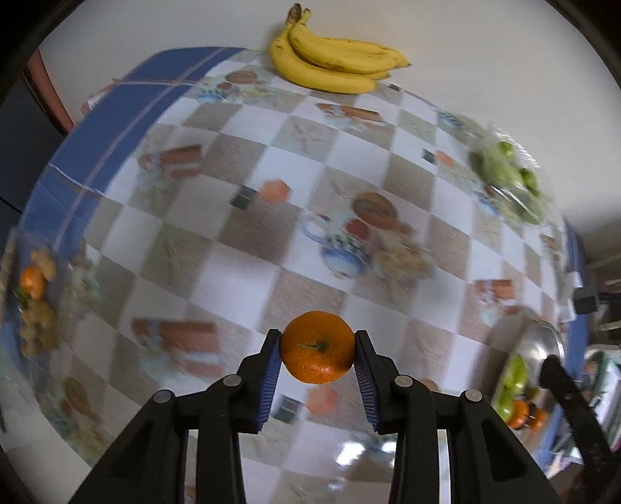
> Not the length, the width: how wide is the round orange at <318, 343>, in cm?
About 3.5 cm
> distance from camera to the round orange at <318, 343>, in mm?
About 102 mm
